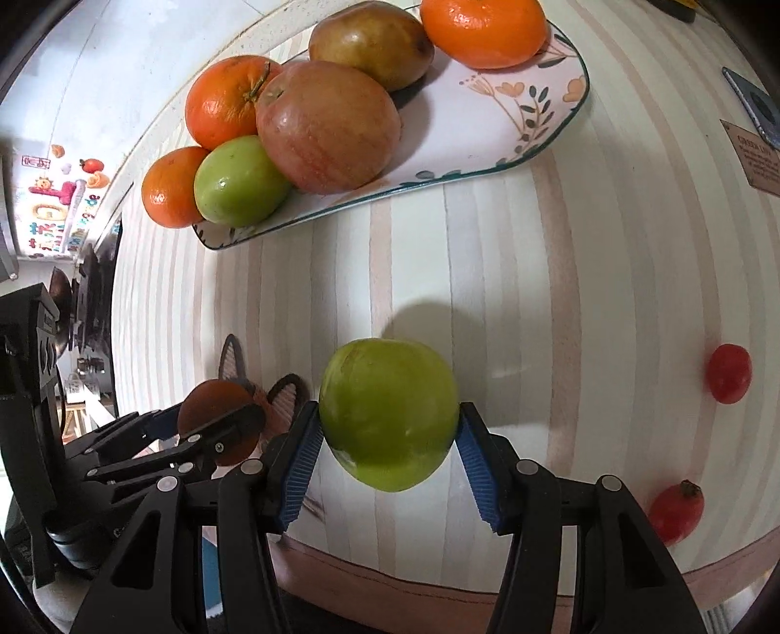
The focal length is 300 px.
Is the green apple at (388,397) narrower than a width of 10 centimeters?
Yes
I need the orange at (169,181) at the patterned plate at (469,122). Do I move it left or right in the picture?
Right
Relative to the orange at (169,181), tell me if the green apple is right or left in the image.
Right
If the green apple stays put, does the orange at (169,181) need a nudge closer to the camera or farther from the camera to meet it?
Closer
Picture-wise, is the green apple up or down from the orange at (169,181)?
Down
